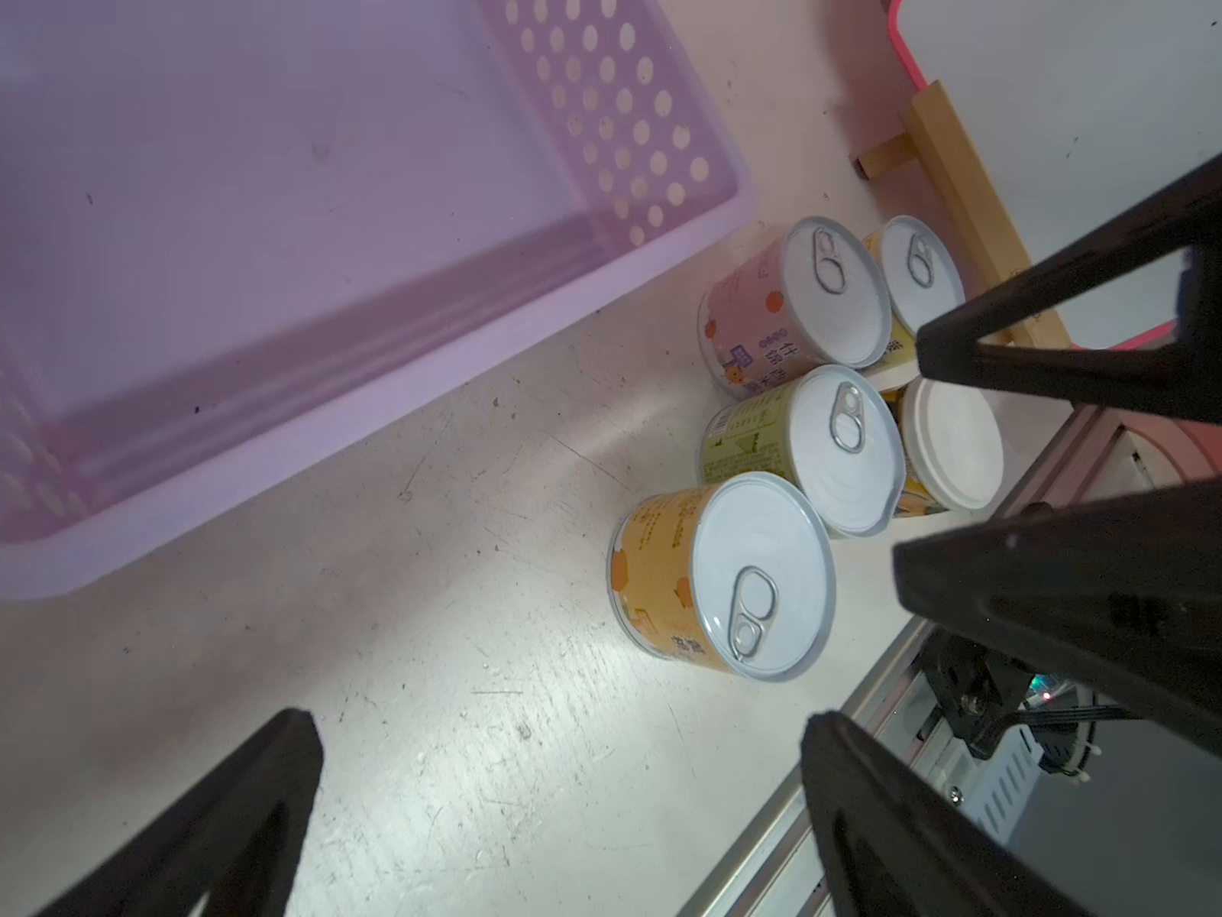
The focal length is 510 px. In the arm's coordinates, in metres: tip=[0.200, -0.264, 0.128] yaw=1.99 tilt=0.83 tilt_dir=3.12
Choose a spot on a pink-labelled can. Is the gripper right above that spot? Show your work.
Pink-labelled can: at (797, 313)
Where the gripper would land: (432, 667)
Offset right in the image ≈ 0.146 m
Offset up in the image ≈ 0.140 m
Image right, in the arm's axes = (cos(yaw), sin(yaw)) = (cos(1.99), sin(1.99)) = (-0.407, 0.913)
Image up, in the arm's axes = (-sin(yaw), cos(yaw)) = (-0.913, -0.407)
Move = offset right * image right + offset up * image up = 0.146 * (-0.407, 0.913) + 0.140 * (-0.913, -0.407) = (-0.187, 0.076) m
Target = tip + move = (0.200, -0.264) + (-0.187, 0.076) = (0.013, -0.188) m
Length of the move = sqrt((-0.187)^2 + 0.076^2) = 0.202 m
Lined up (within 0.02 m)? 0.202 >= 0.02, so no
